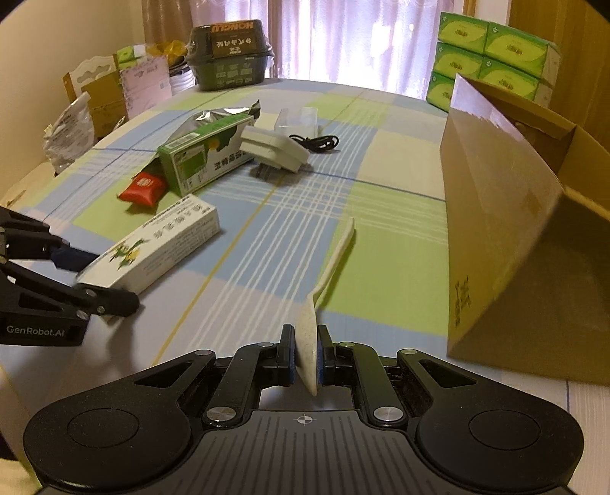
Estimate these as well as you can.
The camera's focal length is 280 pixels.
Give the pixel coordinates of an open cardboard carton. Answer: (495, 228)
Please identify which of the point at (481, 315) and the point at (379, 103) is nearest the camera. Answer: The point at (481, 315)
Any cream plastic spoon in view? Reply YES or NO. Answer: YES
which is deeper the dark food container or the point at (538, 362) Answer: The dark food container
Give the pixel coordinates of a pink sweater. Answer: I can't answer that: there isn't a pink sweater in the photo.
